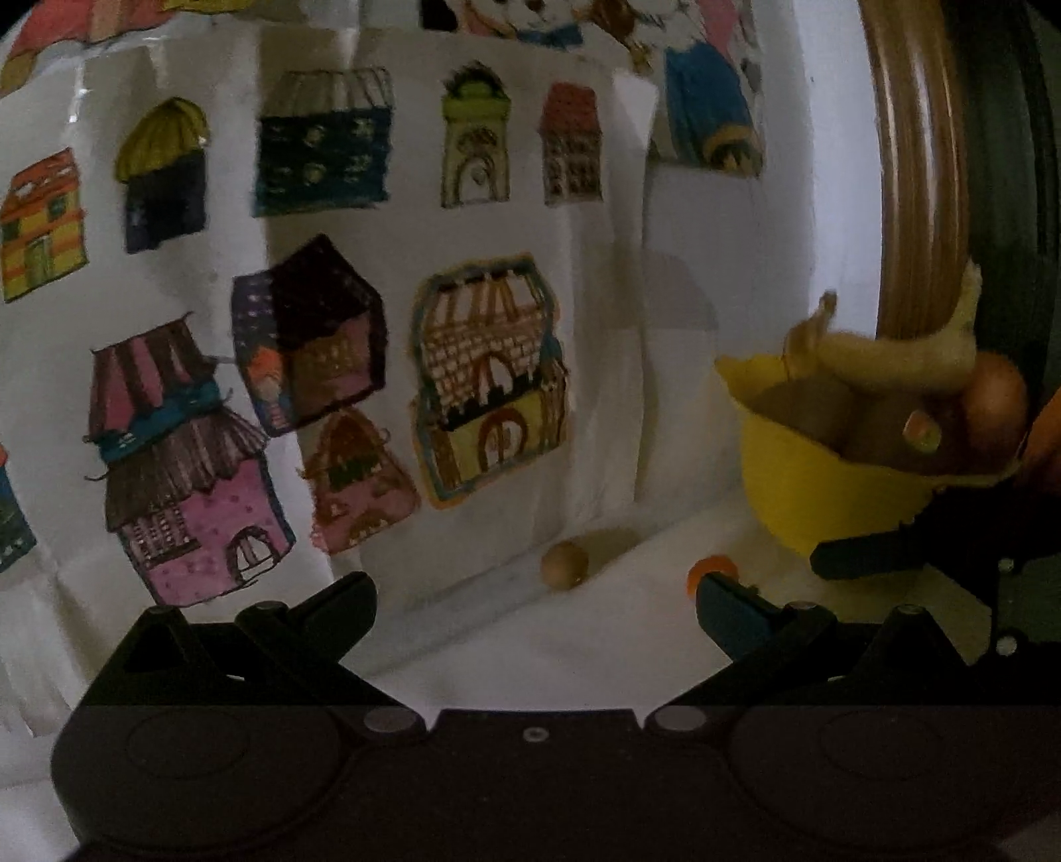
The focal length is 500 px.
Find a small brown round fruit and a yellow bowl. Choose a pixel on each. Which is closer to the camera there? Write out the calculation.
Small brown round fruit: at (564, 564), depth: about 27.6 cm
Yellow bowl: at (816, 491), depth: about 22.7 cm
Depths: 22.7 < 27.6
Closer to the camera: yellow bowl
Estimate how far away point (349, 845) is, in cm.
3.7
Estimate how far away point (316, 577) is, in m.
0.20
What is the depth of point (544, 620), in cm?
26.1
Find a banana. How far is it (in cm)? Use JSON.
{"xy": [896, 359], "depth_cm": 22.5}
